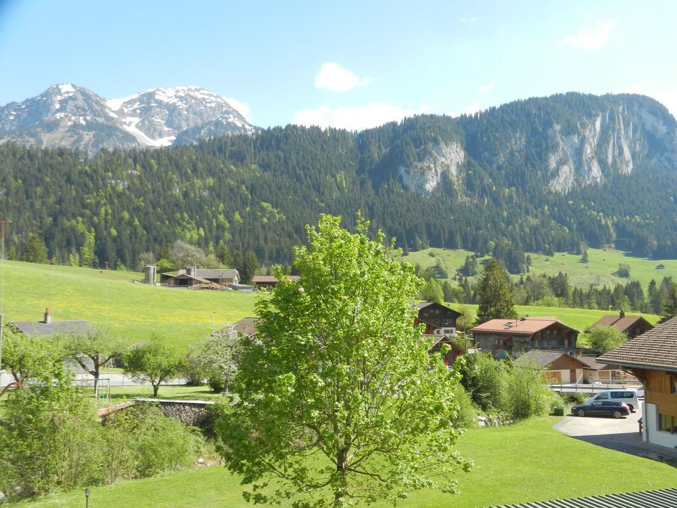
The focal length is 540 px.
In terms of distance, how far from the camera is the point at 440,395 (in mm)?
14719

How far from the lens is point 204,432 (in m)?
39.0

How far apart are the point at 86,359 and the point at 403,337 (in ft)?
150

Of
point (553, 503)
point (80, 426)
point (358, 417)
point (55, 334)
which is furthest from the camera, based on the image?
point (55, 334)

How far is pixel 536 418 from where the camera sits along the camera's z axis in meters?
41.8

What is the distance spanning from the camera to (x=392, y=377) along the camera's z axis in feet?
49.7

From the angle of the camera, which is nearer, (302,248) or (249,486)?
(302,248)

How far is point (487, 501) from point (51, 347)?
34251 millimetres

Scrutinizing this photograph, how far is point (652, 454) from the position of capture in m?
28.1

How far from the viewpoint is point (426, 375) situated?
15109mm

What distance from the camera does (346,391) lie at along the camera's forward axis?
14320mm

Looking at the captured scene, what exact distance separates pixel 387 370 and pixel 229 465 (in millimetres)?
5146

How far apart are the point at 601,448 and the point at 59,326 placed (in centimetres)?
5539

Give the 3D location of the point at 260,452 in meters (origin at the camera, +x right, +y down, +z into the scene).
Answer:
(-2.10, 5.36, 14.54)

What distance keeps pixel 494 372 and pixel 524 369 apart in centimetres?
364

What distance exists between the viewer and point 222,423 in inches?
589

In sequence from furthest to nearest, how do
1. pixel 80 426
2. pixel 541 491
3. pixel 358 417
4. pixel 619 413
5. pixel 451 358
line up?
pixel 451 358 → pixel 619 413 → pixel 80 426 → pixel 541 491 → pixel 358 417

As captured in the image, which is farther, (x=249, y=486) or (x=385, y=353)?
(x=249, y=486)

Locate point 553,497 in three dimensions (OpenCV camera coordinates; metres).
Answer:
(8.39, 9.50, 21.06)

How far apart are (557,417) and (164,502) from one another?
3155 centimetres

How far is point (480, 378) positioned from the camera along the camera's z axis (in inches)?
1903

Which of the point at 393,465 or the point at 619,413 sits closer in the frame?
the point at 393,465

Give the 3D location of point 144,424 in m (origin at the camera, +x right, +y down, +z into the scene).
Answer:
(-11.70, 10.26, 32.47)
